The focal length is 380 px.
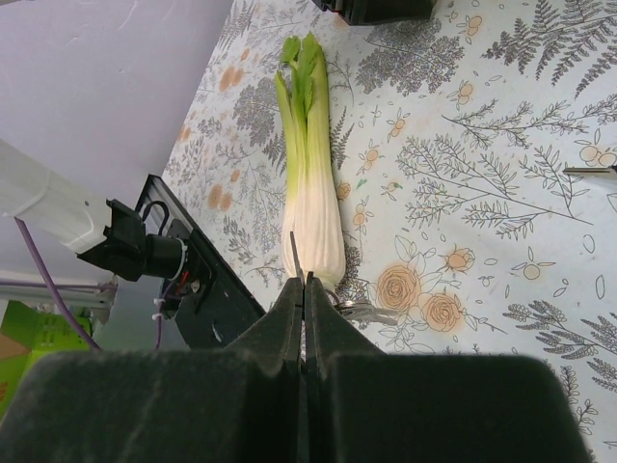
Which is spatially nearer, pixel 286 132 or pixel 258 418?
pixel 258 418

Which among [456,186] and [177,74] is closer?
[456,186]

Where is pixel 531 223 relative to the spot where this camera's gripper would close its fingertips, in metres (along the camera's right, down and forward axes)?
(0.141, -0.027, 0.086)

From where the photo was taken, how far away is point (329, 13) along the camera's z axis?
45.7 centimetres

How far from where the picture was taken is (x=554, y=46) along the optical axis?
250mm

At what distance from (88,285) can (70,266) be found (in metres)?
0.06

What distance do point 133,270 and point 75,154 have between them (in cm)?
35.2

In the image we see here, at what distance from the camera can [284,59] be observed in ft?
1.64

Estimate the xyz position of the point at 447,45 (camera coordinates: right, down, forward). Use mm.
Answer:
(117, -159, 315)

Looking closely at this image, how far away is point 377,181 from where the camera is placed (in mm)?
338

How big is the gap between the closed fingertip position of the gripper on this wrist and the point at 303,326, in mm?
53

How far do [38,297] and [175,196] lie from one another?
15.15 inches

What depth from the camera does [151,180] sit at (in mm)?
800

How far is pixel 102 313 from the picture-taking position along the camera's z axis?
0.85 metres

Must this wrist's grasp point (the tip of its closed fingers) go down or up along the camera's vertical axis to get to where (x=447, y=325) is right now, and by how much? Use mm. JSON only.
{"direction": "down", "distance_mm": 43}

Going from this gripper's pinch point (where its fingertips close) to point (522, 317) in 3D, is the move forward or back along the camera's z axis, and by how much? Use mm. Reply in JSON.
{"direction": "forward", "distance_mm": 78}

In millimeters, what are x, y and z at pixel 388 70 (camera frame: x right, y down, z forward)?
(76, -157, 360)

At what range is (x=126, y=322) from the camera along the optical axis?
733 mm

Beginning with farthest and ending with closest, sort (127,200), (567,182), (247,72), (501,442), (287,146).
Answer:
1. (127,200)
2. (247,72)
3. (287,146)
4. (567,182)
5. (501,442)

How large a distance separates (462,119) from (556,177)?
3.39 inches

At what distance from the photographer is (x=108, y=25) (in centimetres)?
66.0

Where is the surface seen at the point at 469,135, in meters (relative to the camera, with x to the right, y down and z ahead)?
(0.120, -0.075, 0.282)

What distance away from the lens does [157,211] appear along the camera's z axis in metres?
0.73

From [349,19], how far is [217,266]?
34.5 cm

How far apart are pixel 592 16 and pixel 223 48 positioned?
1.955 ft

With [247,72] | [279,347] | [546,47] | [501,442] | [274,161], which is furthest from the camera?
[247,72]

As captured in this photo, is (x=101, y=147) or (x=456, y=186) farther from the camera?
(x=101, y=147)
